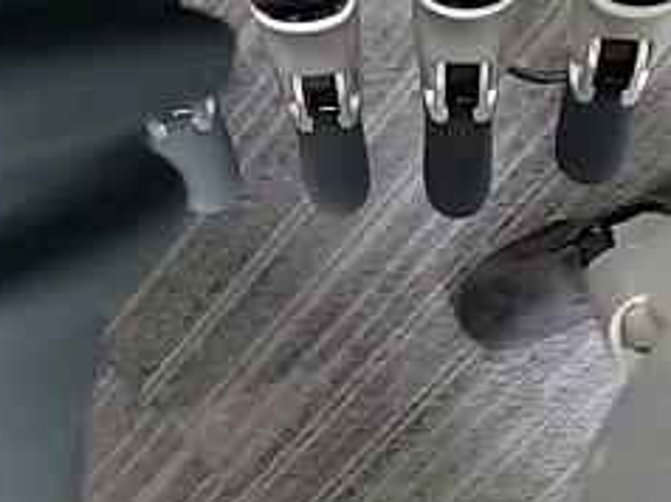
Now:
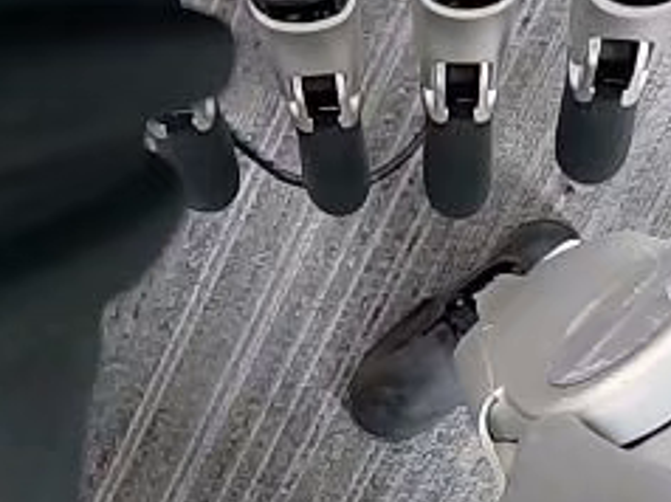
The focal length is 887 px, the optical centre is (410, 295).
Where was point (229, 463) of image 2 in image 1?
[329, 324]
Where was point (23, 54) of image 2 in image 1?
on the gripper
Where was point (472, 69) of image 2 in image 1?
on the gripper
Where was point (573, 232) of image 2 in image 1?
out of view
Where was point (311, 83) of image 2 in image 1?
on the gripper
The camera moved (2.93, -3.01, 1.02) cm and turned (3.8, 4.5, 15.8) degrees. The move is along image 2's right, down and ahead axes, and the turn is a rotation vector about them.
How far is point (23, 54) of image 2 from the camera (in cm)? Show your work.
Same point in image 1: it moves with the camera, so can't triangulate
Depth ≈ 4.9 cm
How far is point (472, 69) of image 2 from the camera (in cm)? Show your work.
Same point in image 1: it moves with the camera, so can't triangulate
Depth ≈ 20.3 cm
